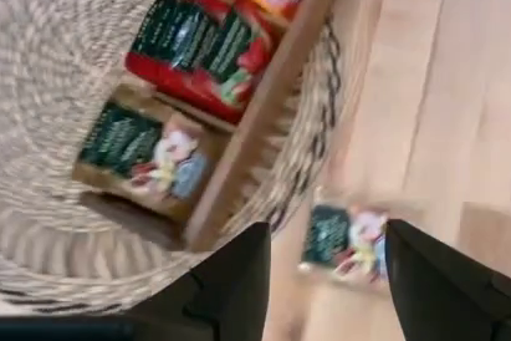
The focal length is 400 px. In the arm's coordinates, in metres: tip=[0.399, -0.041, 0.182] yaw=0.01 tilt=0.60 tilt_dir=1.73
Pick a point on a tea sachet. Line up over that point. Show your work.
Tea sachet: at (342, 242)
Where the gripper would land: (334, 260)
Error right in the image ≈ 0.006 m
Error up in the image ≈ 0.012 m
Image right, in the arm's axes = (cos(yaw), sin(yaw)) = (cos(0.01), sin(0.01)) = (1.000, 0.010)
Image up, in the arm's axes = (-sin(yaw), cos(yaw)) = (-0.010, 1.000)
Move = error right · image right + error up · image up = 0.006 · (1.000, 0.010) + 0.012 · (-0.010, 1.000) = (0.006, 0.012) m
Goal = tip + move = (0.399, -0.041) + (0.006, 0.012) = (0.405, -0.029) m
Distance to move = √(0.006² + 0.012²) = 0.013 m
Lined up before the move (within 0.02 m)? 0.013 < 0.02, so yes
